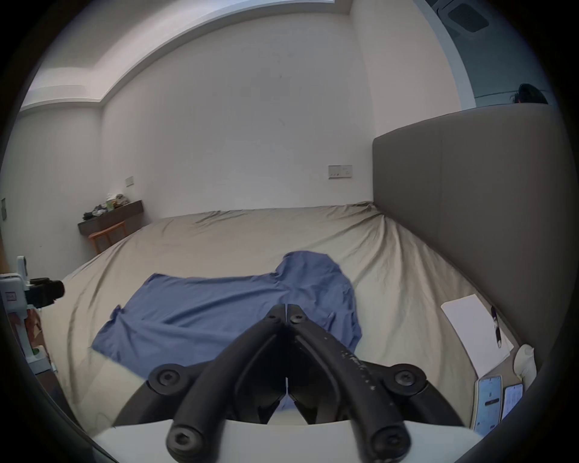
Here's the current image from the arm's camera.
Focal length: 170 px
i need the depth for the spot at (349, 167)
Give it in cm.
About 115.1 cm.
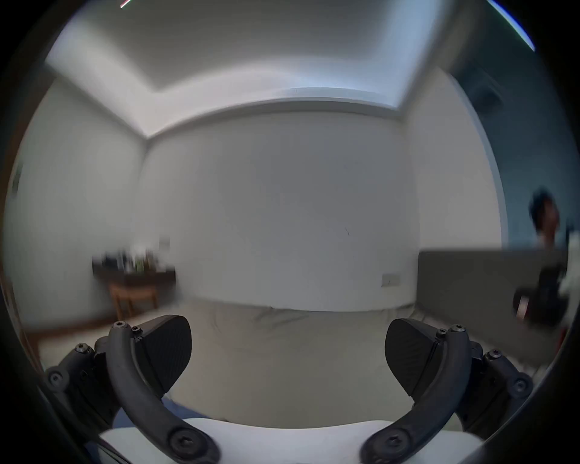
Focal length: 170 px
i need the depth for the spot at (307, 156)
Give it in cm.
About 141.5 cm.
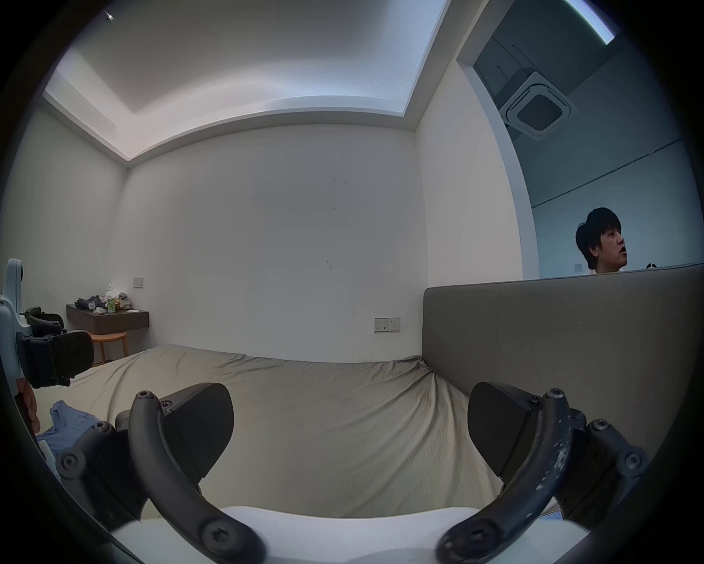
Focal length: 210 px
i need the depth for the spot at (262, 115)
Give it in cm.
About 124.8 cm.
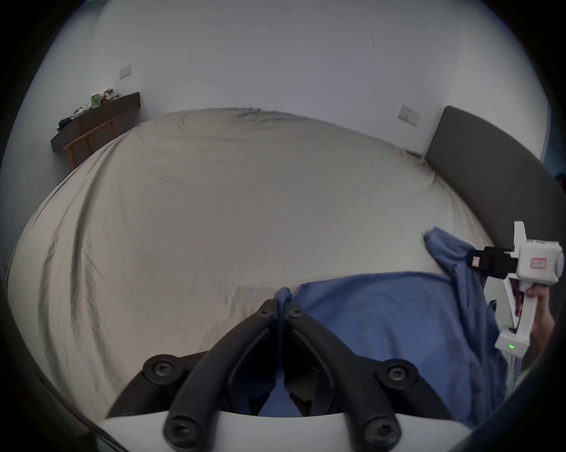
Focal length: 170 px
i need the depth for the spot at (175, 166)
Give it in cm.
About 32.5 cm.
